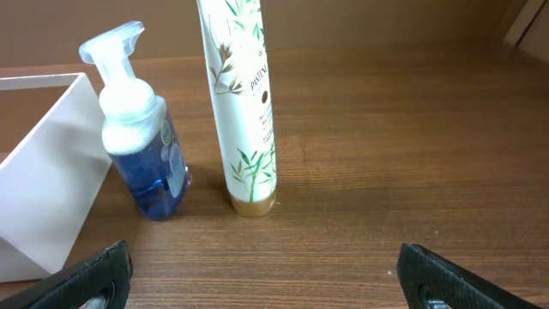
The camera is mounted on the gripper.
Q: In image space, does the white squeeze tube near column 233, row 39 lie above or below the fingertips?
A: above
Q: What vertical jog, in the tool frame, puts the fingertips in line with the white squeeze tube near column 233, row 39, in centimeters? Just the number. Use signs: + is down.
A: -6.4
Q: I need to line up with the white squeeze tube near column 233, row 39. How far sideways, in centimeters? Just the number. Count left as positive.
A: 2.4
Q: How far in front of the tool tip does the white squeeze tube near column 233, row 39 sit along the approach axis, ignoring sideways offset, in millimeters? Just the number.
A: 114
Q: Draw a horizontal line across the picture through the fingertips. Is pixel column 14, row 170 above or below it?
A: above
